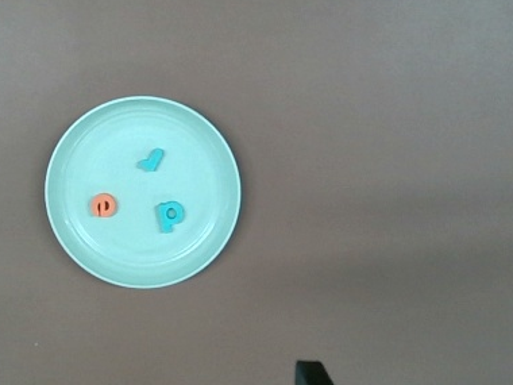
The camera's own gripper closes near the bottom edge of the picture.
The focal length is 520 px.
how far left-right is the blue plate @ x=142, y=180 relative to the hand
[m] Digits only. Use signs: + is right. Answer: -0.025
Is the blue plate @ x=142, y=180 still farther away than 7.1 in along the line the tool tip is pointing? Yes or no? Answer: yes
